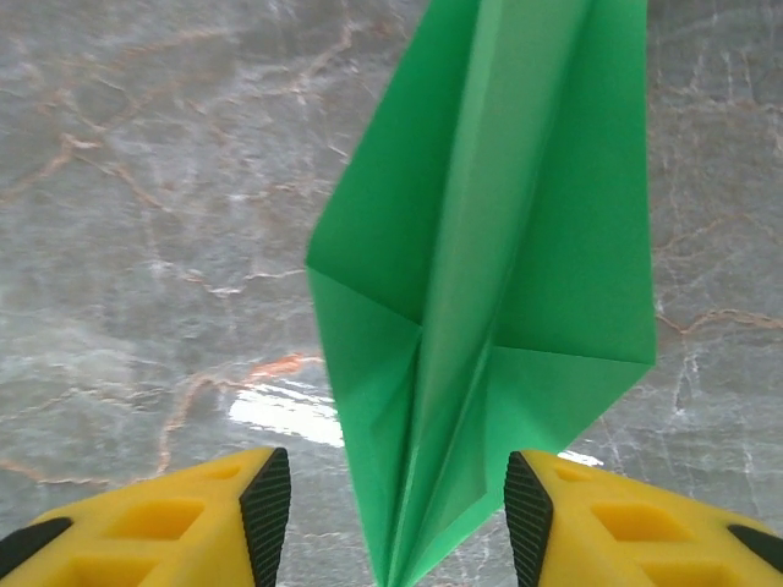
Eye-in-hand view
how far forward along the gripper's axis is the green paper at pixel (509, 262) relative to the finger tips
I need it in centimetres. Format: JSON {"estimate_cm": 5.0}
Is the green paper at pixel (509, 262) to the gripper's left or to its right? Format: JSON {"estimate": "right"}
